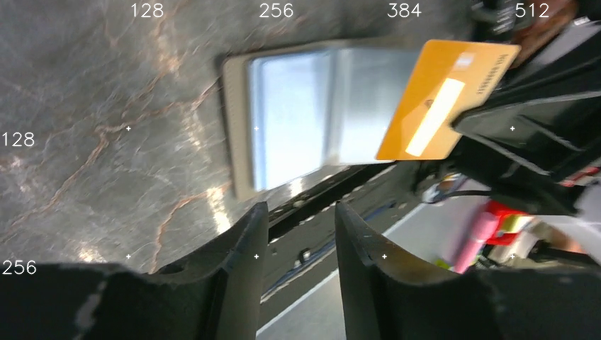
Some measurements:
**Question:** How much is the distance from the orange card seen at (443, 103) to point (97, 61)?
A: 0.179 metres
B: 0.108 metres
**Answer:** A: 0.179 metres

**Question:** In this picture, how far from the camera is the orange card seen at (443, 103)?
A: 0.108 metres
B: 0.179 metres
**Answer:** B: 0.179 metres

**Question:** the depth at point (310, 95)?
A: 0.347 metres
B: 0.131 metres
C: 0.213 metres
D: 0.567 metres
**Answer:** C: 0.213 metres

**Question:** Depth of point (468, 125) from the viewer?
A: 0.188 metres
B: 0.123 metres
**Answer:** A: 0.188 metres

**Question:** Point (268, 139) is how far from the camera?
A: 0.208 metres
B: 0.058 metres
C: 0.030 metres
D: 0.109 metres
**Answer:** A: 0.208 metres

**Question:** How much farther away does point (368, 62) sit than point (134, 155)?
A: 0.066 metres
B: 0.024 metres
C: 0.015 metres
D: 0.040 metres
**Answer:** A: 0.066 metres

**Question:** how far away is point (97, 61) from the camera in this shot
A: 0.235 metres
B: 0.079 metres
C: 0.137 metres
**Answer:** C: 0.137 metres

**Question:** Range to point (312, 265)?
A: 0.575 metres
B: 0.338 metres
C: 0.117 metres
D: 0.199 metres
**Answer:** B: 0.338 metres

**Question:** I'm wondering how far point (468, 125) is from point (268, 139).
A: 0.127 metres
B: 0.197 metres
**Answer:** A: 0.127 metres

